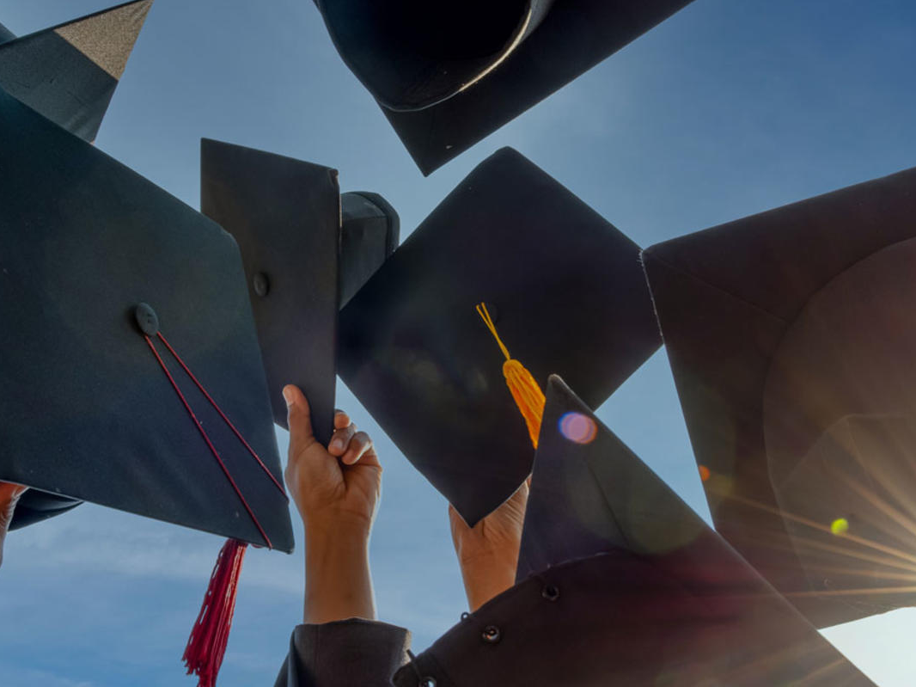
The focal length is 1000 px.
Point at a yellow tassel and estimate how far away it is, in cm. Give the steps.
Location: (518, 383)
Edges: (481, 303), (540, 433)
Size in pixels = √((540 - 481)² + (433 - 303)²) = 143 px
Actual size ≈ 9.4 cm
Depth = focal length × actual size / size in pixels = 1000 × 9.4 / 143 = 65.7 cm
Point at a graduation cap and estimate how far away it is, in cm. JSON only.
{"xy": [902, 377], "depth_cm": 49.3}
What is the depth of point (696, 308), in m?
0.594
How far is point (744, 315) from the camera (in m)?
0.578
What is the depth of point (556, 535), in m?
0.466
